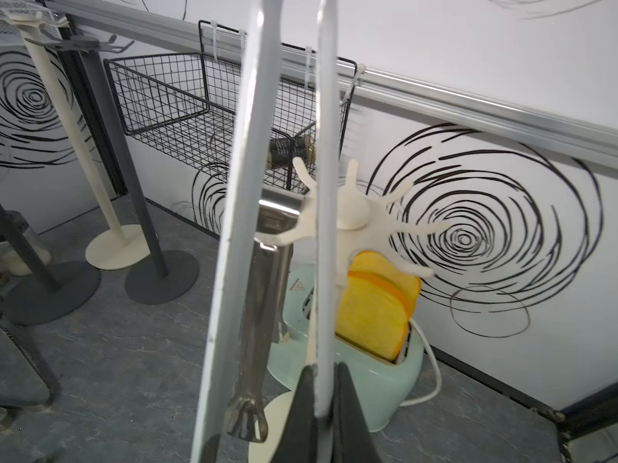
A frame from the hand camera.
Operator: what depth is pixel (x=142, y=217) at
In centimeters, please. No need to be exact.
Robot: 48 cm
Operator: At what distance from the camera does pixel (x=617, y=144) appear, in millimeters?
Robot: 240 mm
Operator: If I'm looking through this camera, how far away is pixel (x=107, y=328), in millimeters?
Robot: 494 mm
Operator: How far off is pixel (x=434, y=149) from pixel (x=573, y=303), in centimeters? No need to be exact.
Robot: 30 cm
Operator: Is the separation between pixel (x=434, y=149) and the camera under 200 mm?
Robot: no
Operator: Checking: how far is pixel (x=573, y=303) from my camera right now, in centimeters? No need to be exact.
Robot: 36 cm
